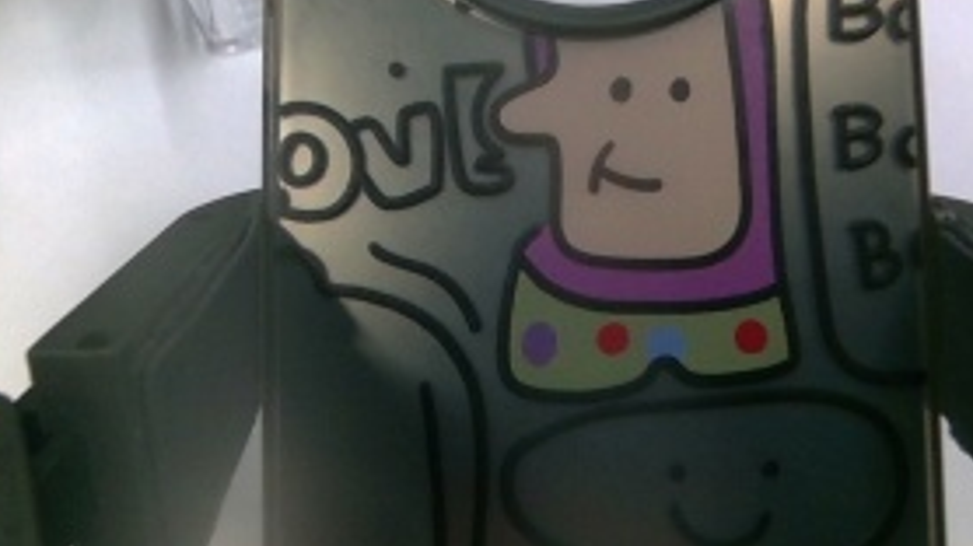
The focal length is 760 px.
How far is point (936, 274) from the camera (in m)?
0.08
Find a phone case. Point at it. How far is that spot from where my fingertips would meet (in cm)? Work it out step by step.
Where the fingertips would meet: pixel (580, 229), depth ≈ 11.2 cm
Phone case: pixel (600, 418), depth ≈ 7.7 cm
Forward = object depth - fingertip depth = 7.7 - 11.2 = -3.5 cm
Right of the fingertips ≈ -0.1 cm
Down from the fingertips ≈ 1.7 cm
Distance = √(forward² + right² + down²) = √((-3.5)² + (-0.1)² + 1.7²) = 3.9 cm
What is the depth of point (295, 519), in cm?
7.7
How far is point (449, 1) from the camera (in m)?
0.08
